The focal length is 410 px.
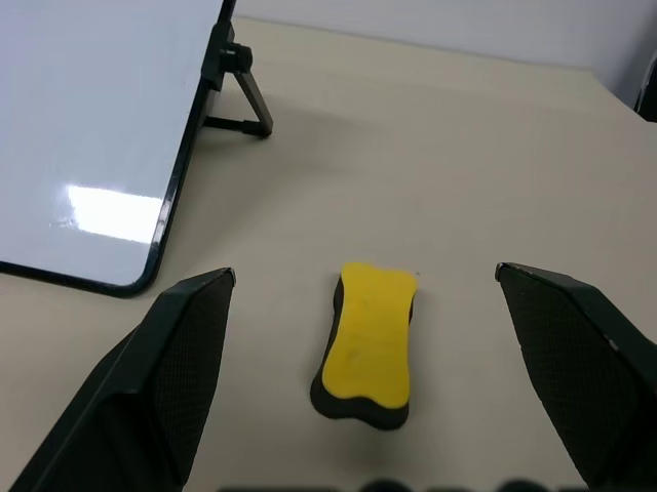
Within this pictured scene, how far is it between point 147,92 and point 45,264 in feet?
0.325

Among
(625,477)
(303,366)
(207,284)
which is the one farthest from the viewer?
(303,366)

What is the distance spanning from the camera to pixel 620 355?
0.206 ft

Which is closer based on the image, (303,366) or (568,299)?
(568,299)

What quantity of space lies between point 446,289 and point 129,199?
0.556 feet

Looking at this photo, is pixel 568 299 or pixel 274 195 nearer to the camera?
pixel 568 299

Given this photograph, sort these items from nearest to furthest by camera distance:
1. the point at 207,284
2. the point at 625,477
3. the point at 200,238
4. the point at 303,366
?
the point at 625,477, the point at 207,284, the point at 303,366, the point at 200,238

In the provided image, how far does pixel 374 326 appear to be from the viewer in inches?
6.90

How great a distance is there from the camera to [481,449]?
157 millimetres

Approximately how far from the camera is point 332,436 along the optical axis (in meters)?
0.157

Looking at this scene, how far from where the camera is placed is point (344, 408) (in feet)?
0.508

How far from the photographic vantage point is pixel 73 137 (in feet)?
0.664

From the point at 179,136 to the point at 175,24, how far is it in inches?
2.60

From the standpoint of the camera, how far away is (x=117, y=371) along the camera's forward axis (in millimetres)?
61

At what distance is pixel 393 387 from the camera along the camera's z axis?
0.510 feet

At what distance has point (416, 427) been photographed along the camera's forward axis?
163mm

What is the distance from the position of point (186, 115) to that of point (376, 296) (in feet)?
0.434

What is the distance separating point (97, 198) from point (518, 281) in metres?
0.190

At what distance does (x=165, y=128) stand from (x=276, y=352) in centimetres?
12.5

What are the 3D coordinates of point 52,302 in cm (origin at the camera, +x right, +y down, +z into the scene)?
(-12.4, 2.6, 18.4)

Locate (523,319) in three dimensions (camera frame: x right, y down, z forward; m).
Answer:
(0.046, 0.017, 0.092)

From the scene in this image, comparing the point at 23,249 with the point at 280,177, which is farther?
the point at 280,177

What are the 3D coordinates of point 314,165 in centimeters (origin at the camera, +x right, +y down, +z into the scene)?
(-0.6, -5.8, 29.3)
